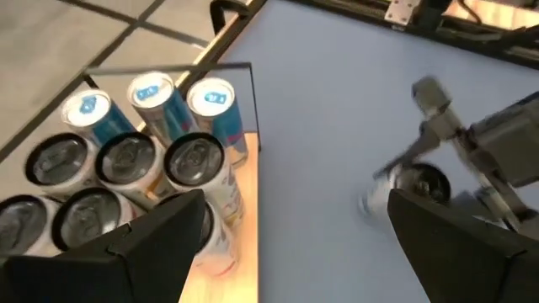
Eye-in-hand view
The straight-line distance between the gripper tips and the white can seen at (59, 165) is 9 inches.
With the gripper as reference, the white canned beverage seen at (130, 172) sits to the left.
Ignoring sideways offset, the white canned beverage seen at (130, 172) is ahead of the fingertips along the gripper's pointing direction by 5 inches.
